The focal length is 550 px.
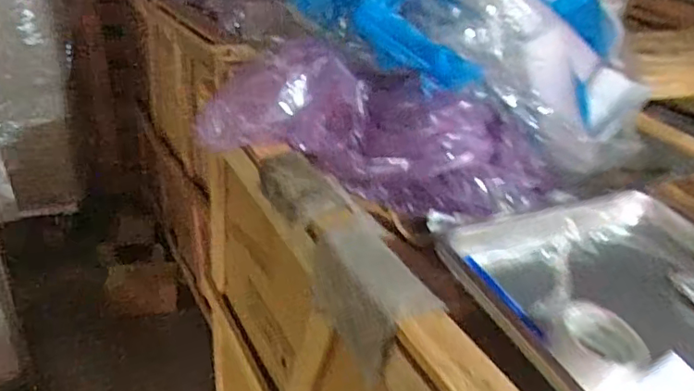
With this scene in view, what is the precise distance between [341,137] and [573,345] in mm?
517

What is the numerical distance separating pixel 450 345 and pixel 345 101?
484 mm

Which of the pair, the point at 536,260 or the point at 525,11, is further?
the point at 525,11

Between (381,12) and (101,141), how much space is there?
67.89 inches

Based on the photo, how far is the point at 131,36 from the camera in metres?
2.098

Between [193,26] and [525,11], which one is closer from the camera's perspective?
[525,11]

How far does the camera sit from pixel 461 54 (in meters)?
0.856

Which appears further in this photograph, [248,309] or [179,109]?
[179,109]

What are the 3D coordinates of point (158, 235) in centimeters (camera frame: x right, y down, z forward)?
(-72.0, 15.4, 211.1)

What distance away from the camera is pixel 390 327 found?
583 millimetres

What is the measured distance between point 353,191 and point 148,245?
141.1 centimetres

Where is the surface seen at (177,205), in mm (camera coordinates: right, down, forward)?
(-611, 35, 1986)

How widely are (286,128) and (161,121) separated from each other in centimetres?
107.0

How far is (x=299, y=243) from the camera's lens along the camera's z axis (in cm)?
75.7

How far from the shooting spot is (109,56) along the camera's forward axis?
2.122 metres

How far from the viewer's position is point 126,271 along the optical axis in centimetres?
209.8

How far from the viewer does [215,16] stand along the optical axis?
1274 mm

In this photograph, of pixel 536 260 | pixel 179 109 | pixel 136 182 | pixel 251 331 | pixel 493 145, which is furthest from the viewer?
pixel 136 182

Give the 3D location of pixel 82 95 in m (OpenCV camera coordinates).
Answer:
(-1.030, -0.388, 2.152)

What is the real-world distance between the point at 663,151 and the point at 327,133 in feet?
2.335

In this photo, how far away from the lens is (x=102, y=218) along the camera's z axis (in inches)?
82.93

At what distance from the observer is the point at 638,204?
0.780m

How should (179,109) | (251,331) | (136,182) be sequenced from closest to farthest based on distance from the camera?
(251,331)
(179,109)
(136,182)
